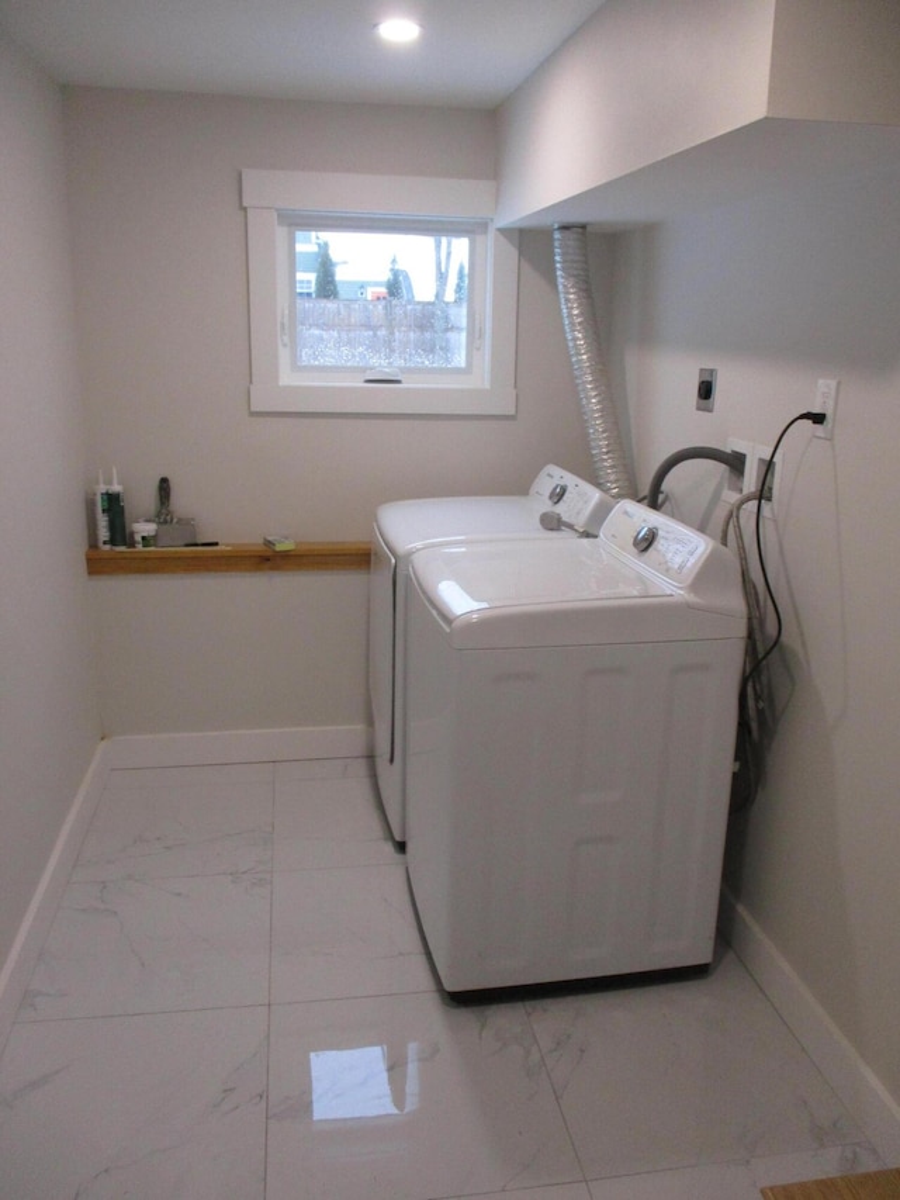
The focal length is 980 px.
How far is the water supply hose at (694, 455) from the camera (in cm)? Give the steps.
Edges: (644, 497), (745, 460)
True size ≈ 26.8 cm
Size in the image = √((745 − 644)² + (497 − 460)²) = 108 px
Distance from the camera = focal length × true size ÷ size in the image = 980 × 26.8 ÷ 108 = 243.2 cm
